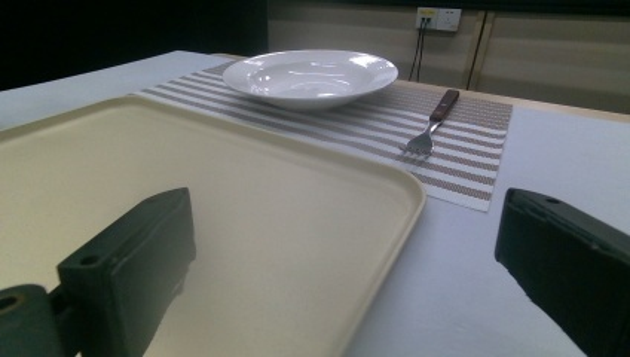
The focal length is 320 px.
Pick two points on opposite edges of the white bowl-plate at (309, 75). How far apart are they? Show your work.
Physical size: about 19.1 cm
Opposite edges: (223, 80), (394, 80)
Size in pixels = 394 - 223 = 171 px
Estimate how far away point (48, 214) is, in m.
0.219
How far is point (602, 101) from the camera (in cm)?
119.8
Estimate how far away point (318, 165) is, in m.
0.264
